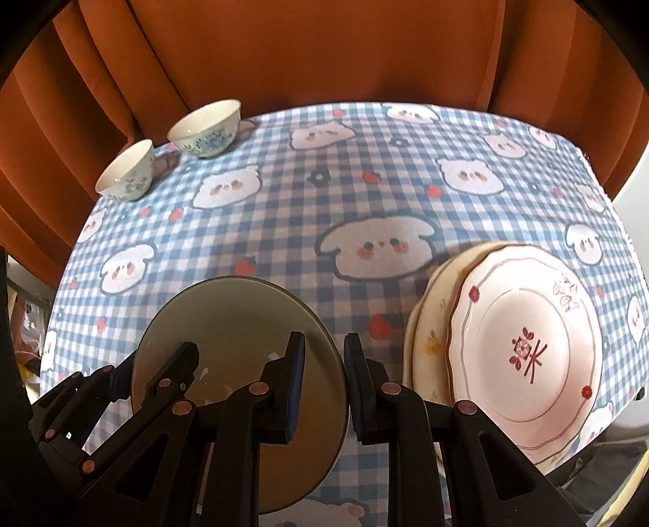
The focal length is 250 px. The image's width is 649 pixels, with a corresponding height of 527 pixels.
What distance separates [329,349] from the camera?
0.348ft

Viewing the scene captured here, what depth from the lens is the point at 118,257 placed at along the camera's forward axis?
0.277 meters

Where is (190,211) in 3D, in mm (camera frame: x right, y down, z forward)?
(-177, -89, 294)

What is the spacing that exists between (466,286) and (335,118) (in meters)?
0.364

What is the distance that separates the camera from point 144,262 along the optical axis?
26.4 centimetres

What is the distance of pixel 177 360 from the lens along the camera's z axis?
119mm

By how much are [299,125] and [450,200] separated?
10.85 inches

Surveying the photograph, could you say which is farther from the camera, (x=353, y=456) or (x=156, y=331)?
(x=353, y=456)

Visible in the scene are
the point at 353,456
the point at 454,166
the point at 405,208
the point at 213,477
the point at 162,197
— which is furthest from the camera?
the point at 162,197

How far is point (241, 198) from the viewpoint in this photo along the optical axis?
29.3 centimetres

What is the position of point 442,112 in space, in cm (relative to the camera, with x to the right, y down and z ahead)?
(22.9, -31.7, 35.8)

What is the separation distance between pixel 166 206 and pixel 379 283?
0.316m

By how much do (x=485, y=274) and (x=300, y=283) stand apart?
0.160 metres

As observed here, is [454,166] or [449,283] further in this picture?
[454,166]

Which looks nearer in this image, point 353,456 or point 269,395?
point 269,395

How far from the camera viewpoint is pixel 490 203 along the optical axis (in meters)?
0.256

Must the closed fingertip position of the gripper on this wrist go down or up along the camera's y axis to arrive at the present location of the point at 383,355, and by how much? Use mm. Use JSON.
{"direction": "down", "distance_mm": 27}

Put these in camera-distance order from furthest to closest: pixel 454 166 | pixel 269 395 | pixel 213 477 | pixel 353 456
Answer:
pixel 454 166 > pixel 353 456 > pixel 269 395 > pixel 213 477

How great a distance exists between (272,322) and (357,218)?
6.62 inches

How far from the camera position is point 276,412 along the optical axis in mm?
69

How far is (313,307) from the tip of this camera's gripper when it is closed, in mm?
90

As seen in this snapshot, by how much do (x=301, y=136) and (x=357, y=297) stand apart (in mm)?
281

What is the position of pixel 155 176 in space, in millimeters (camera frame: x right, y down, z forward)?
(-309, -189, 359)

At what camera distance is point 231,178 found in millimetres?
315

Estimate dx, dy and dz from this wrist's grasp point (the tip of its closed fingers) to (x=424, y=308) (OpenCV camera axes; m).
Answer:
(0.070, -0.015, 0.034)

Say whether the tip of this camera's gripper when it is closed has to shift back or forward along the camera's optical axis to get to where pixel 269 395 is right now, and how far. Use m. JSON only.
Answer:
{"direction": "back", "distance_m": 0.056}

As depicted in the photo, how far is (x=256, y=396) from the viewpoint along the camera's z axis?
0.236ft
